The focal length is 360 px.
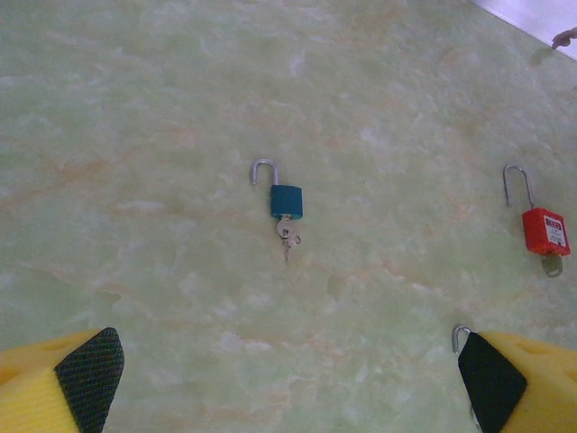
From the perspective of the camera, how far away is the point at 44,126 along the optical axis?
23.6 cm

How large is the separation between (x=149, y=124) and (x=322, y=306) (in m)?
0.189

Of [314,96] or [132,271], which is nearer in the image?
[132,271]

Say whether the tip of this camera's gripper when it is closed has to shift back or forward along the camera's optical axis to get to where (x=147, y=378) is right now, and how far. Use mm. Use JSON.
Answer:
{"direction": "forward", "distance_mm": 115}

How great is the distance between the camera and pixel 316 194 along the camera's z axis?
300 millimetres

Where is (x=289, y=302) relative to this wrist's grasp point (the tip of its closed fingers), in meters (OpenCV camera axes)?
(0.000, 0.033, 0.164)

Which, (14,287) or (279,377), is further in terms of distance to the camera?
(279,377)

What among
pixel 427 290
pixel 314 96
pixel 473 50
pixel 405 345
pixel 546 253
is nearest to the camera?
pixel 405 345

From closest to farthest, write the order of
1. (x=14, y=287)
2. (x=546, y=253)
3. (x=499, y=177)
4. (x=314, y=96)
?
(x=14, y=287) < (x=314, y=96) < (x=546, y=253) < (x=499, y=177)

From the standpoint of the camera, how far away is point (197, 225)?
0.830 ft

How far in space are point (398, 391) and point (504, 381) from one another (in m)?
0.218

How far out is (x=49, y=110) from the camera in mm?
241

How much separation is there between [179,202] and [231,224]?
4.0 cm

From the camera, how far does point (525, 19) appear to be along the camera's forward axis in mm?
536

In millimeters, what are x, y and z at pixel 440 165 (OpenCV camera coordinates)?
(160, -53, 372)

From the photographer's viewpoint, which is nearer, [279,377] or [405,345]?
[279,377]

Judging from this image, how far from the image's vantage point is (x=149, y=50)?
0.286 m

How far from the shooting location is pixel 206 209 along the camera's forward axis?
25.9cm

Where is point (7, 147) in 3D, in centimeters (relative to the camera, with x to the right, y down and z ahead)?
(-17.9, -4.4, 22.3)

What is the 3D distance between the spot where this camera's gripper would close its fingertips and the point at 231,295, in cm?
15.7

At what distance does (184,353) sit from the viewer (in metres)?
0.222

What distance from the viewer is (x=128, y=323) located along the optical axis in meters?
0.216

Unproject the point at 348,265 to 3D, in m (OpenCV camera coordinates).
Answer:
(0.049, 0.040, 0.289)

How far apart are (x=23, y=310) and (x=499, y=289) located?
1.264 ft

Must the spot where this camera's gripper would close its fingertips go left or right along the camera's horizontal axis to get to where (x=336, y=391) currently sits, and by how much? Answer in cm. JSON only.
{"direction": "right", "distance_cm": 3.3}

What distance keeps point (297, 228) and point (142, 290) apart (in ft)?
0.399

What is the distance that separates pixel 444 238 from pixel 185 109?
0.859 ft
